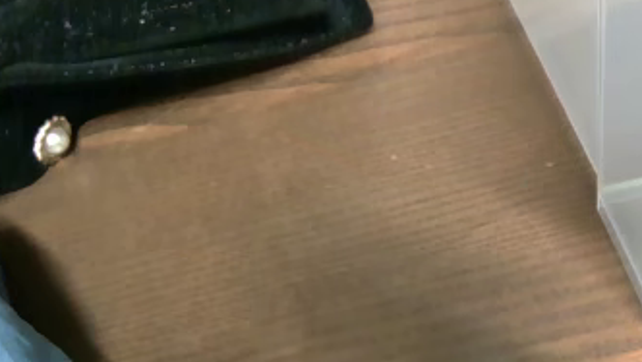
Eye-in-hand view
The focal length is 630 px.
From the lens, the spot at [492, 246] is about 0.230 meters away.
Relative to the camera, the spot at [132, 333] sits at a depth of 0.243 meters.
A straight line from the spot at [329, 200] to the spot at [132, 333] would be 0.093 meters long.
